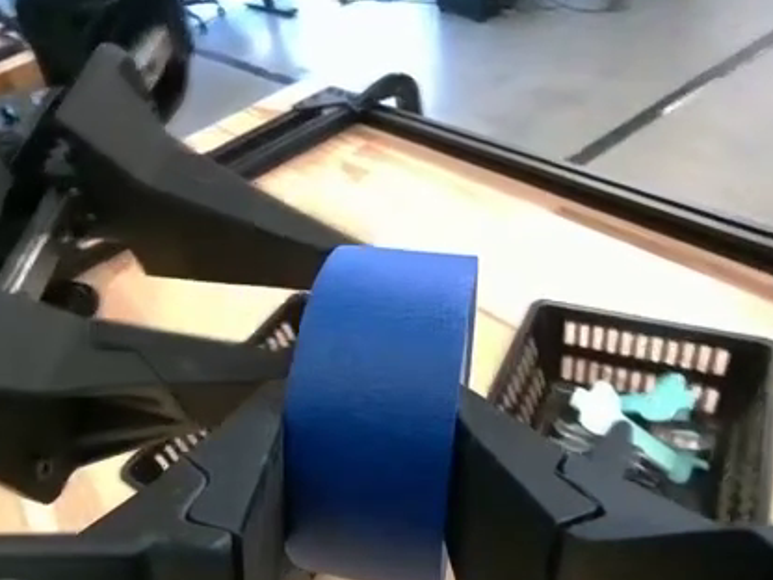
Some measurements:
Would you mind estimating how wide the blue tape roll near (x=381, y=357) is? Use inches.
1.0 inches
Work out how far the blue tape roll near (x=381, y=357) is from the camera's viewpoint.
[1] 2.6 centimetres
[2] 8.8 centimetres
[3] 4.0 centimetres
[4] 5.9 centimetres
[2] 8.8 centimetres
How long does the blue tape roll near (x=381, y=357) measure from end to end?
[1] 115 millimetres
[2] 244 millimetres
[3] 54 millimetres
[3] 54 millimetres
